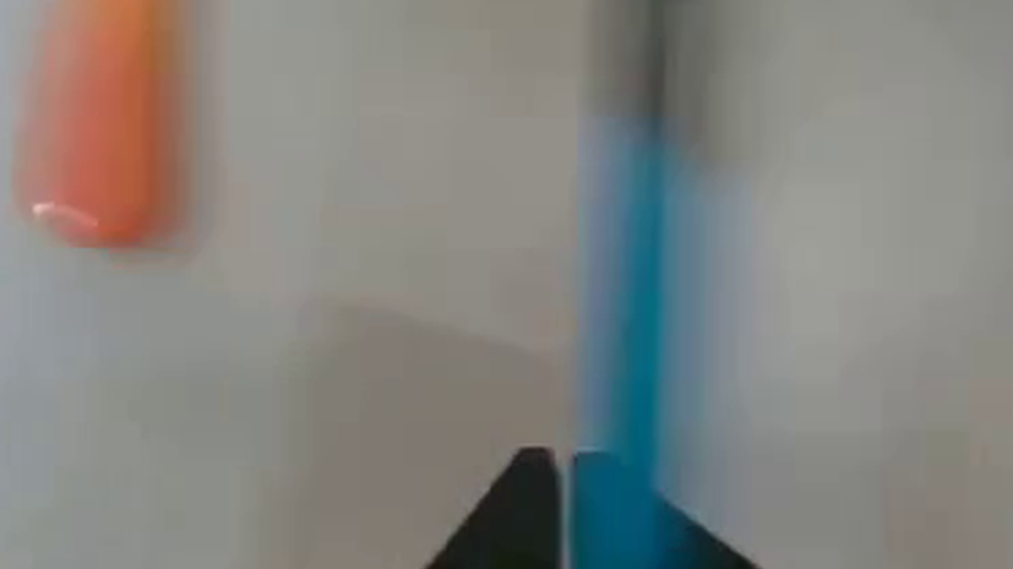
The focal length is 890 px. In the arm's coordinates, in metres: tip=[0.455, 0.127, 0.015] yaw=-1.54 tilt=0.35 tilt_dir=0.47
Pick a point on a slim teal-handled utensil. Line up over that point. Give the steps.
Slim teal-handled utensil: pixel (619, 319)
Spot straight below the gripper: (582, 465)
Offset right in the image ≈ 0.006 m
Offset up in the image ≈ 0.021 m
Image right, in the arm's axes = (cos(yaw), sin(yaw)) = (cos(-1.54), sin(-1.54)) = (0.031, -1.000)
Image up, in the arm's axes = (-sin(yaw), cos(yaw)) = (1.000, 0.031)
Move = offset right * image right + offset up * image up = 0.006 * (0.031, -1.000) + 0.021 * (1.000, 0.031) = (0.021, -0.005) m
Target = tip + move = (0.455, 0.127) + (0.021, -0.005) = (0.476, 0.122) m
Length of the move = sqrt(0.021^2 + (-0.005)^2) = 0.022 m
Lined up before the move (within 0.02 m)? 0.022 >= 0.02, so no
